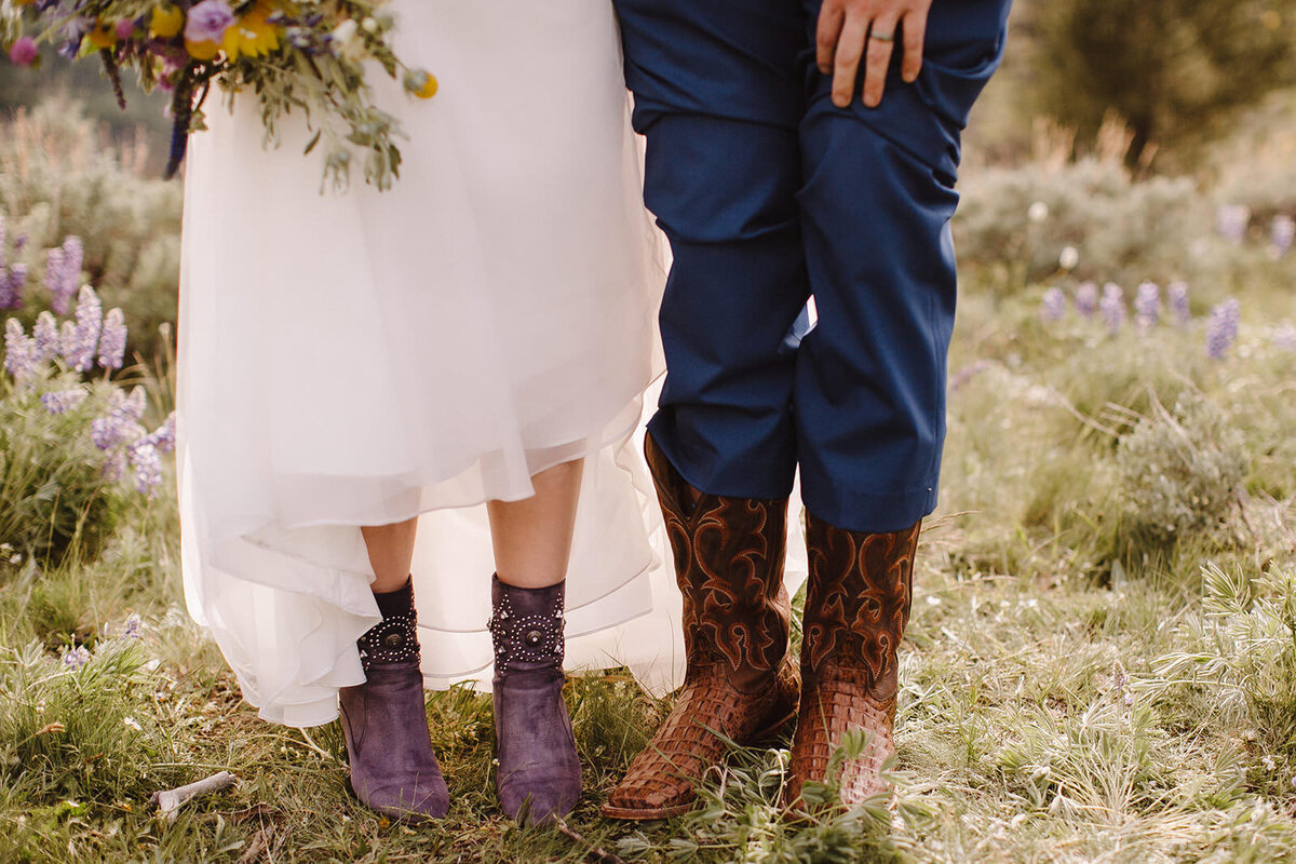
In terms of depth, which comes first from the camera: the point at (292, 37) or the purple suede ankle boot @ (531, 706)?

the point at (292, 37)

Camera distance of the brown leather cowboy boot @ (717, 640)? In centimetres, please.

118.8 centimetres

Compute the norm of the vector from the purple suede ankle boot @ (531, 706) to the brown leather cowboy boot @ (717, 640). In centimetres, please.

16.0 centimetres

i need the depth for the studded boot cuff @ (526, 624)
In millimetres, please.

1166 millimetres

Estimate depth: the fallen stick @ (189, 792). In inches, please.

45.2 inches

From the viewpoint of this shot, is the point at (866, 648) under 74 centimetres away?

no

